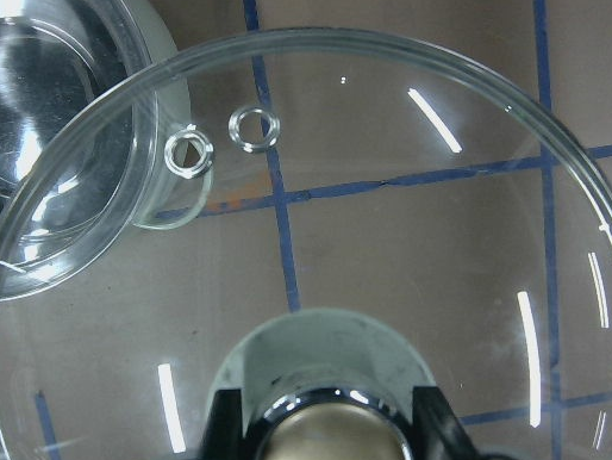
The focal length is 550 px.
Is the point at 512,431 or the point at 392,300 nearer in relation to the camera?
the point at 392,300

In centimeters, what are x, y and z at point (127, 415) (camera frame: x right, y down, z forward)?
(-16.6, 17.2, 51.3)

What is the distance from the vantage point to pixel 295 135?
18.30 inches

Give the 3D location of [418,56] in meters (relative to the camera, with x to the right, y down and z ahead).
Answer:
(0.038, -0.059, 0.189)

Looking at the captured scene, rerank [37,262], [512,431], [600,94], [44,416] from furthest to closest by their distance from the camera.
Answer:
[512,431] > [44,416] > [600,94] > [37,262]

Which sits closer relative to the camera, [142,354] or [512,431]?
[142,354]

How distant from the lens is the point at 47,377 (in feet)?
1.641

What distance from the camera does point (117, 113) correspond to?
0.187 m

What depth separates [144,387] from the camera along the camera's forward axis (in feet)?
1.669

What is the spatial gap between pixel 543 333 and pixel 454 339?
8.3cm

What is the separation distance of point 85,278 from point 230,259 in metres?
0.129

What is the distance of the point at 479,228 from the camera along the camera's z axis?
497mm

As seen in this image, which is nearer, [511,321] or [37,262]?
[37,262]

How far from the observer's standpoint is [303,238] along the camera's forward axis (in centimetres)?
48.8

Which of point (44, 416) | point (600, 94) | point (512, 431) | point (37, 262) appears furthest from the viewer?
point (512, 431)

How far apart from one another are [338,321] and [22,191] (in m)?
0.117

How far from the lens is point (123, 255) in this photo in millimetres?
481

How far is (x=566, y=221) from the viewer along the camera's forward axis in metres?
0.500

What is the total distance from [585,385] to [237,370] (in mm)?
484

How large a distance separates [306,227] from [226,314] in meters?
0.107

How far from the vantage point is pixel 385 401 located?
0.462ft

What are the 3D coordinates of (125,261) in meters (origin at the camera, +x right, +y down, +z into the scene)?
(-0.158, 0.028, 0.482)

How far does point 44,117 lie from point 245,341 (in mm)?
337
